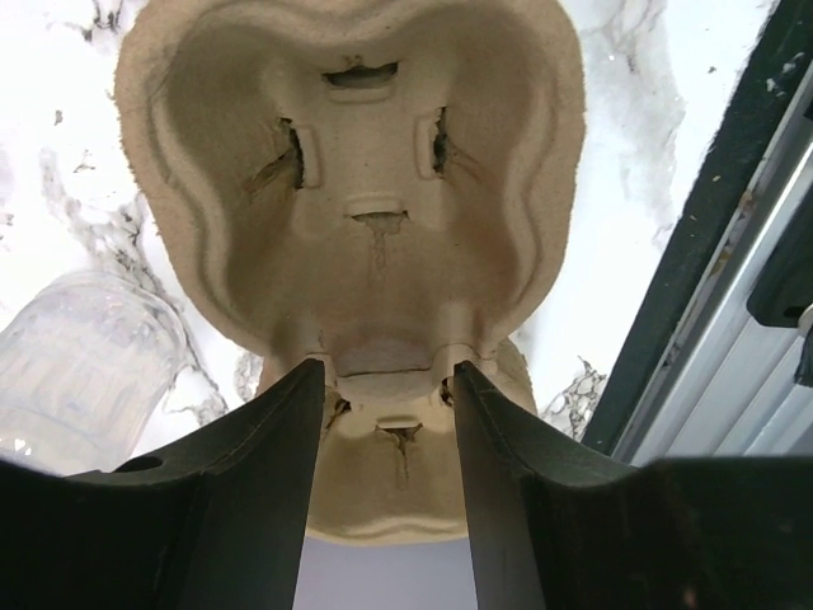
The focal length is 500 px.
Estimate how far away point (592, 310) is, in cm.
23.1
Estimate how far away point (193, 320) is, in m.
0.233
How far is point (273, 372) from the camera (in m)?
0.151
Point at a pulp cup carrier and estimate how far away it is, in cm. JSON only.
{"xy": [362, 165], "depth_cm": 15.7}
